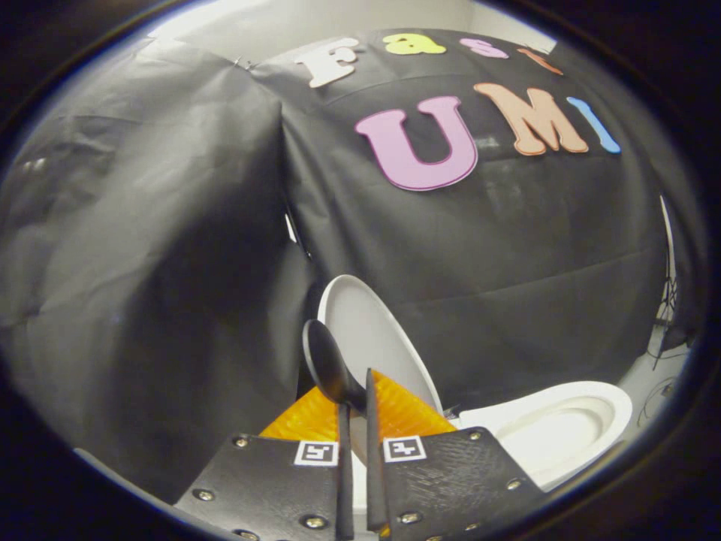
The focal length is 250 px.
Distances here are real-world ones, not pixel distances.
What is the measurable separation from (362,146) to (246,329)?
63.3cm

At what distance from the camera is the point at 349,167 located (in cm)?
66.6

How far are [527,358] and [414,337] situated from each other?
378 mm

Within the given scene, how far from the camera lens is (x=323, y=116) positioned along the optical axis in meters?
0.648

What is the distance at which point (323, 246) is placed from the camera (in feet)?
1.880

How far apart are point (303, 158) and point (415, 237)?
1.297 feet

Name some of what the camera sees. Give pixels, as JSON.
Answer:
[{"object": "toilet lid", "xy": [368, 335]}, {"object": "open white toilet bowl", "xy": [553, 428]}]

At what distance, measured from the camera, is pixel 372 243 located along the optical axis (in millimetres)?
683

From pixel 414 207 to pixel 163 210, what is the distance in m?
0.575

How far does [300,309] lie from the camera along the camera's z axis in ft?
1.552

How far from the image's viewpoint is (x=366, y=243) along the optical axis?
68.5 cm

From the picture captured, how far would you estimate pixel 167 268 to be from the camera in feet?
0.851

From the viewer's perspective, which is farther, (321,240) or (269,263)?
(321,240)

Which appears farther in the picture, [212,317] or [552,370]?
[552,370]

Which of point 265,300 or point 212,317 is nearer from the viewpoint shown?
point 212,317

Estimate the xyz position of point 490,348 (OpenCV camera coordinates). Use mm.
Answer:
(382, 256, 616)

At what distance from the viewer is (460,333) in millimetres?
641

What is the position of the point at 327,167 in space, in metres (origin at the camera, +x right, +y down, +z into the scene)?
(-0.095, -0.355, 0.672)
